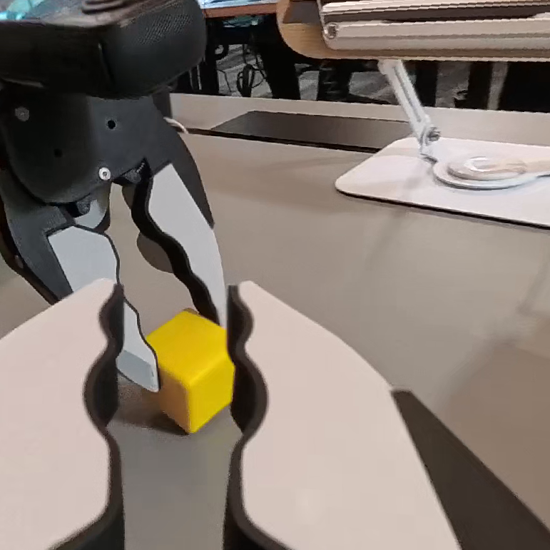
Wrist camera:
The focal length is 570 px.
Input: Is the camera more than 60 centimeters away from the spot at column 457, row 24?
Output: Nope
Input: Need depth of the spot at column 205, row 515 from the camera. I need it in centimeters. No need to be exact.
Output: Approx. 25 centimeters
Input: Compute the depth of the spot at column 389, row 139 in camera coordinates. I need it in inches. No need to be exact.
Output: Approx. 27 inches
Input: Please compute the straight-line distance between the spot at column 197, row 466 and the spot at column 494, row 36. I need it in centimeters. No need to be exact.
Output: Approx. 34 centimeters
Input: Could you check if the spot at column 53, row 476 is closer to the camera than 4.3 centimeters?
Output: Nope
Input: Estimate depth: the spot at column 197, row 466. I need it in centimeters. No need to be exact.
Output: Approx. 27 centimeters
